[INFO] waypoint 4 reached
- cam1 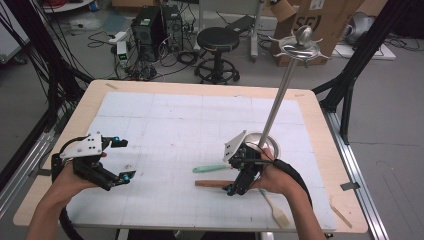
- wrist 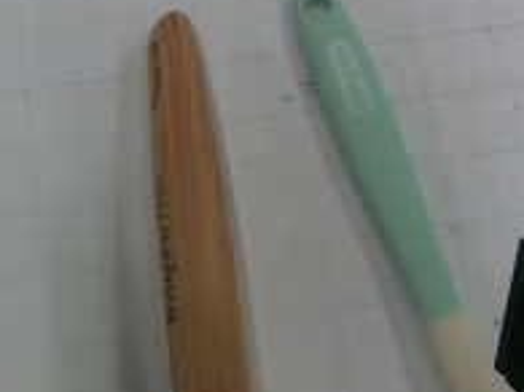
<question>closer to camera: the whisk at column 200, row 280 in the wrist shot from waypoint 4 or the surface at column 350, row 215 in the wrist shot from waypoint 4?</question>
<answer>whisk at column 200, row 280 in the wrist shot from waypoint 4</answer>
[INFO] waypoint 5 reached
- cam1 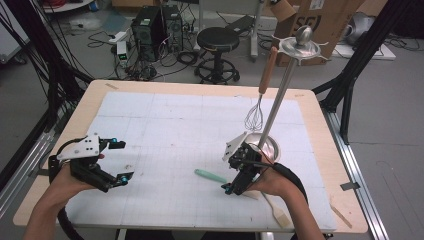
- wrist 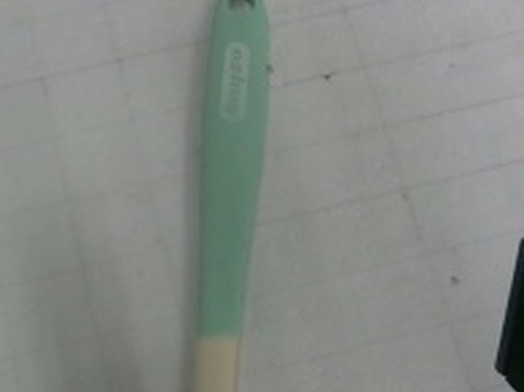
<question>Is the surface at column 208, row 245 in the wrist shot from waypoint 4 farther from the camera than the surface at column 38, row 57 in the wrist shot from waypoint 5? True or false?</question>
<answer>false</answer>
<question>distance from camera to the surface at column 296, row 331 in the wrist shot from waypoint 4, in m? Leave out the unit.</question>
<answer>0.164</answer>
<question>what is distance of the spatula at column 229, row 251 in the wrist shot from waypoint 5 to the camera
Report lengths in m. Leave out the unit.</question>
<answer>0.163</answer>
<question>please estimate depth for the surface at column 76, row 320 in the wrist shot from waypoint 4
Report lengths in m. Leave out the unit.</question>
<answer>0.157</answer>
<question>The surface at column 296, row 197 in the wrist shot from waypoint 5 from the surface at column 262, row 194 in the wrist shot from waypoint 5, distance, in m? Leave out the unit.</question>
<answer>0.010</answer>
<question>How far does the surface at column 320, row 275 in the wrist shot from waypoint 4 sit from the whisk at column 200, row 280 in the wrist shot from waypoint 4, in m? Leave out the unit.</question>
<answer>0.041</answer>
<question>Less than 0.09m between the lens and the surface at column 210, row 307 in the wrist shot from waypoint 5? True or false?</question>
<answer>false</answer>
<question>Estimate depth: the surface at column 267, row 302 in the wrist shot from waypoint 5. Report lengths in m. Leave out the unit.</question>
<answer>0.163</answer>
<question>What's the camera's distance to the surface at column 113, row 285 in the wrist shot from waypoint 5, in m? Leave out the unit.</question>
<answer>0.157</answer>
